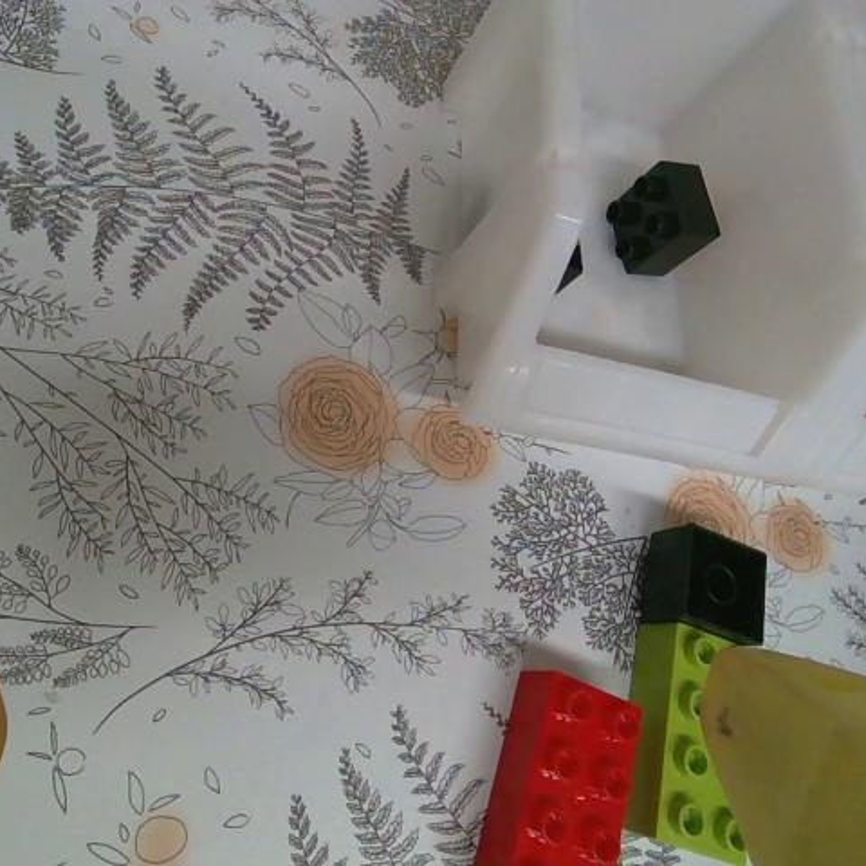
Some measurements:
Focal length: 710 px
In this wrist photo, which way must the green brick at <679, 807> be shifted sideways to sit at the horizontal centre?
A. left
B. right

A. left

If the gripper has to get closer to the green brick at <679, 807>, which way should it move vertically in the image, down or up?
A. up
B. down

B. down

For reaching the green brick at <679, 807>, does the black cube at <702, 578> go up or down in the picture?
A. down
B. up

A. down

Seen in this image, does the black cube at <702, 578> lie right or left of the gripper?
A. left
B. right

B. right

